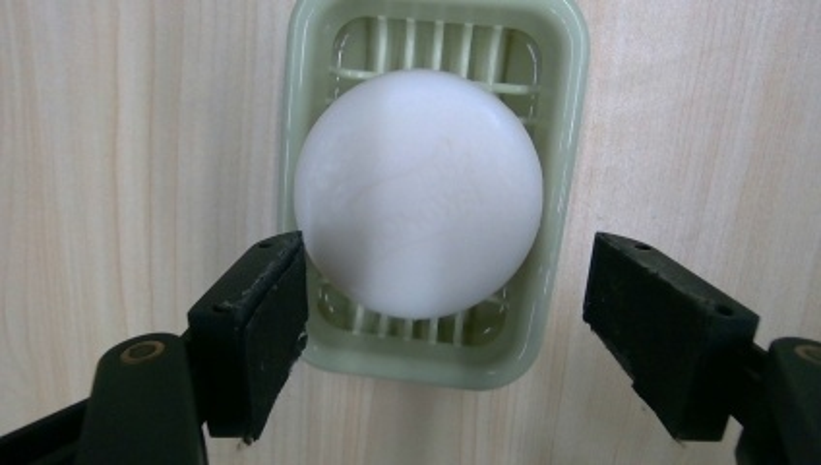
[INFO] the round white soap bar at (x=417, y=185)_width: 0.06 meters.
